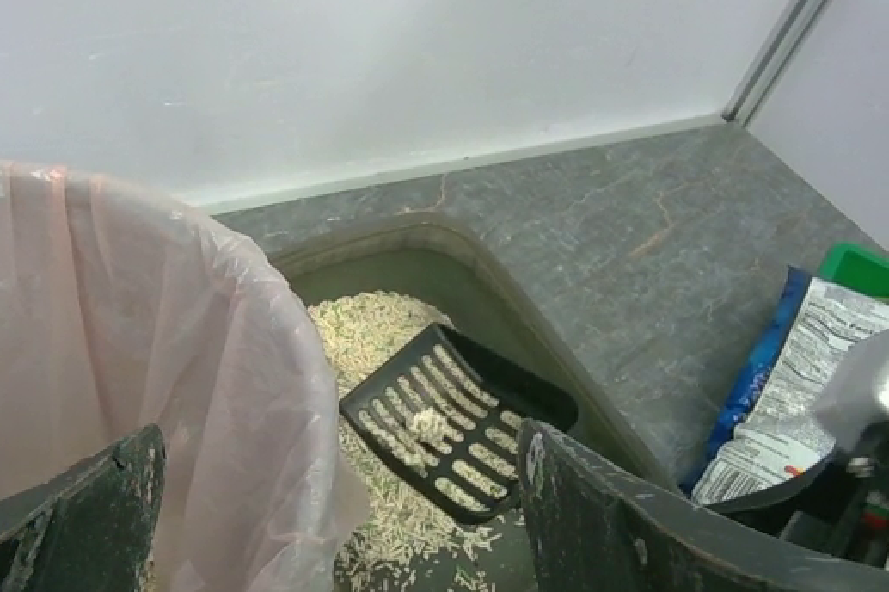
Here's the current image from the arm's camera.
the black slotted scoop L-R distance from jaws: 5.6 centimeters to the right
fingers to the black slotted scoop forward along the approach axis: 14.7 centimeters
